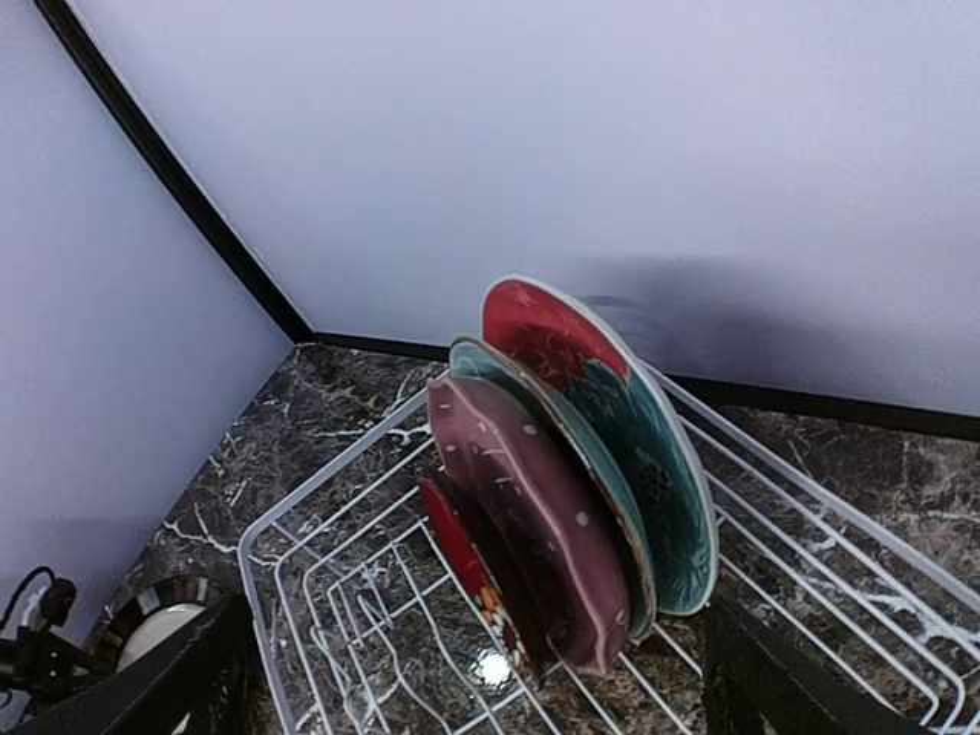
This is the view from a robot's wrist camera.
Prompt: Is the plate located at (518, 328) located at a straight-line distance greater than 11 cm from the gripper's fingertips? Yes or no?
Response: Yes.

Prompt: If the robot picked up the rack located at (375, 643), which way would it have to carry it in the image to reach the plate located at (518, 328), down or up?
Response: Up.

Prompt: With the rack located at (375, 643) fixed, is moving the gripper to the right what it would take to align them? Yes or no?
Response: No.

